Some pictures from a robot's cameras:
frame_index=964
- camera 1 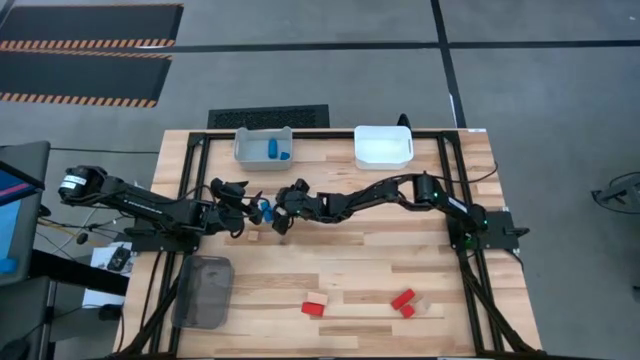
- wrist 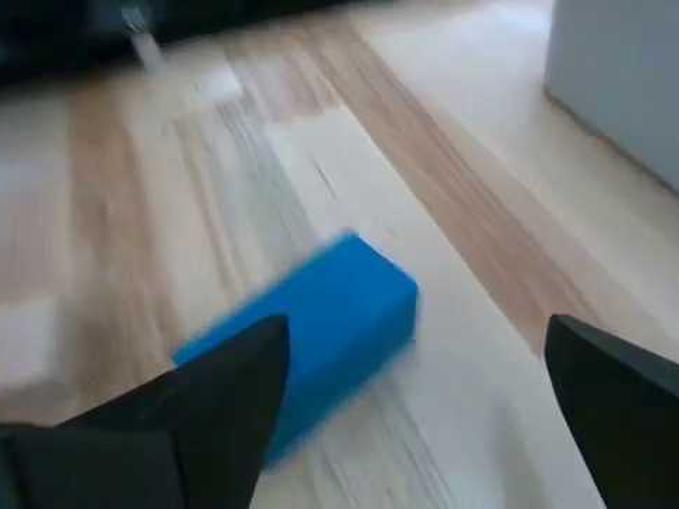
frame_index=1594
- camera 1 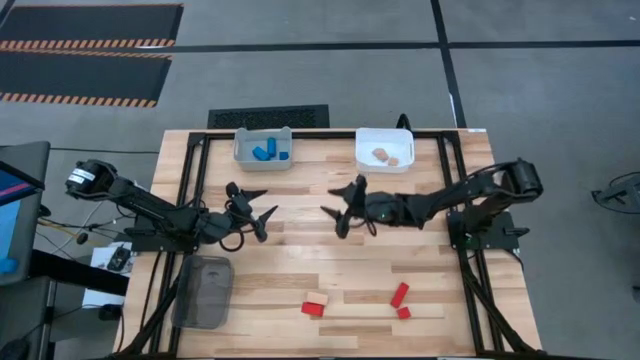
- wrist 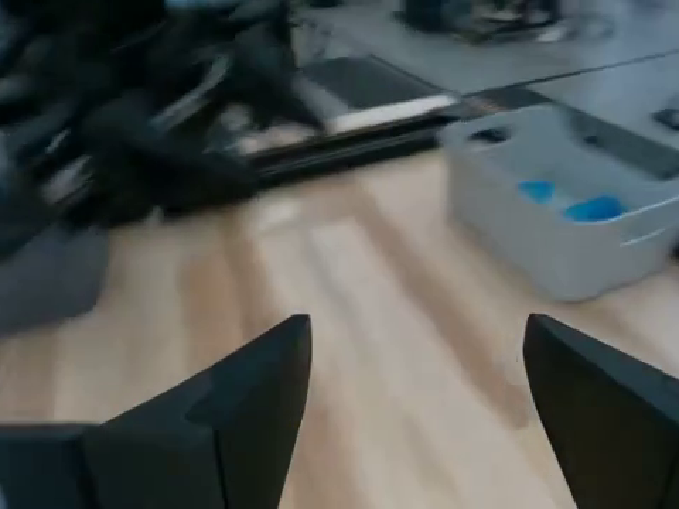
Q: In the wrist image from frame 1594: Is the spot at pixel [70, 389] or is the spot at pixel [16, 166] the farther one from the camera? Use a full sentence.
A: Of the spot at pixel [70, 389] and the spot at pixel [16, 166], the more distant from the viewpoint is the spot at pixel [70, 389].
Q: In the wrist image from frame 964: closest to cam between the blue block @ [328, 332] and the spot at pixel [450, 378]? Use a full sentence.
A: The blue block @ [328, 332] and the spot at pixel [450, 378] differ in depth, and the closer of them is the blue block @ [328, 332].
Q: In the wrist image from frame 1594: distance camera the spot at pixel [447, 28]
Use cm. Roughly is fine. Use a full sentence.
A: In camera coordinates, the spot at pixel [447, 28] has a depth of 381 cm.
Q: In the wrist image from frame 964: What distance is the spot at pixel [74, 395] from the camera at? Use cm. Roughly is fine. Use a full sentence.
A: Seen from the camera, the spot at pixel [74, 395] lies at a depth of 14 cm.
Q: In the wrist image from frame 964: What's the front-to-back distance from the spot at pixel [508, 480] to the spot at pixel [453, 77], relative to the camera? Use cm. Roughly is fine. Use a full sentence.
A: The front-to-back separation from the spot at pixel [508, 480] back to the spot at pixel [453, 77] is 13 cm.
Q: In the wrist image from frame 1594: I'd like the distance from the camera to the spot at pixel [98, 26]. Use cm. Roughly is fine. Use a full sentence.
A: Seen from the camera, the spot at pixel [98, 26] lies at a depth of 25 cm.
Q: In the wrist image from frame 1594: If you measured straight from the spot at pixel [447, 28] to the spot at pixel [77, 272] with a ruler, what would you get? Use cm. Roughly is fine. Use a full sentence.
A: A string stretched from the spot at pixel [447, 28] to the spot at pixel [77, 272] would measure 404 cm.
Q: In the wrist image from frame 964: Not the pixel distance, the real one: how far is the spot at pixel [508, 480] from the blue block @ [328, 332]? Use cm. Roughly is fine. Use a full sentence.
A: The blue block @ [328, 332] lies at a distance from the spot at pixel [508, 480] of about 6 cm.
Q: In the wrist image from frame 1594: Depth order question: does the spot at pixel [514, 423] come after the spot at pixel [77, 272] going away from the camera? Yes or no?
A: No.
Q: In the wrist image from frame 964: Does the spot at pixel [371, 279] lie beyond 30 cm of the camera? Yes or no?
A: No.
